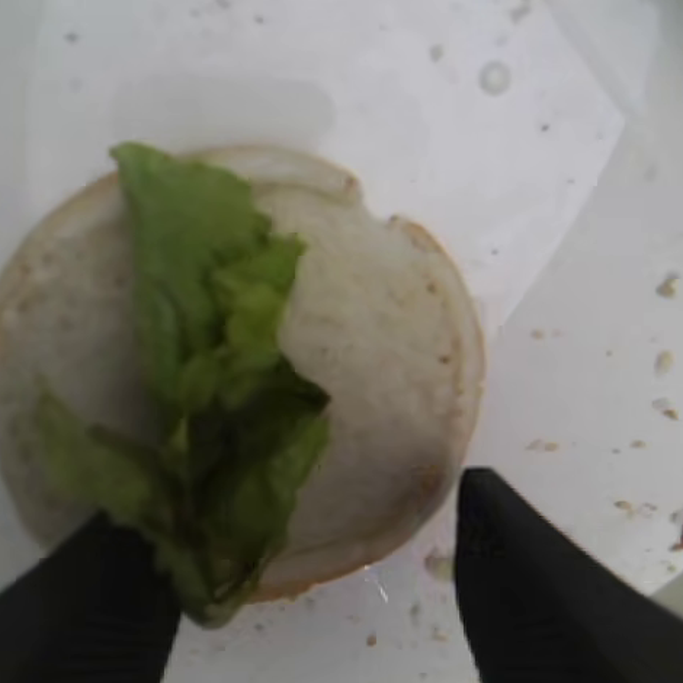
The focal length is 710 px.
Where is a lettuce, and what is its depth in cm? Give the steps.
Position in the image: (209, 400)
Edge pixels: (147, 539), (251, 189)
Span in pixels = √((251 - 147)² + (539 - 189)²) = 365 px
True span ≈ 5.8 cm
Distance from the camera = focal length · true span / span in pixels = 710 · 5.8 / 365 = 11.3 cm
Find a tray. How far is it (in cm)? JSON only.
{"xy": [550, 189], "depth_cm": 13.9}
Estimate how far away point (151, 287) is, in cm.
11.0
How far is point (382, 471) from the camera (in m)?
0.137
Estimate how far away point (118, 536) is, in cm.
9.2
